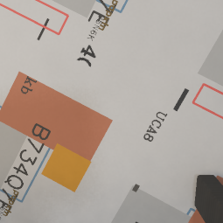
Q1. Report the depth value at the spot at (119, 87). Roughly is fine.
A1. Its depth is about 122 mm.

Q2. distance from camera to the spot at (37, 166)? Roughly is fine.
A2. Somewhere near 126 mm.

Q3. Say the depth of the spot at (78, 18). Roughly is fine.
A3. Maybe 118 mm.

Q4. How much distance separates the camera from the spot at (88, 98)? Roughly is fine.
A4. I'd estimate 122 mm.

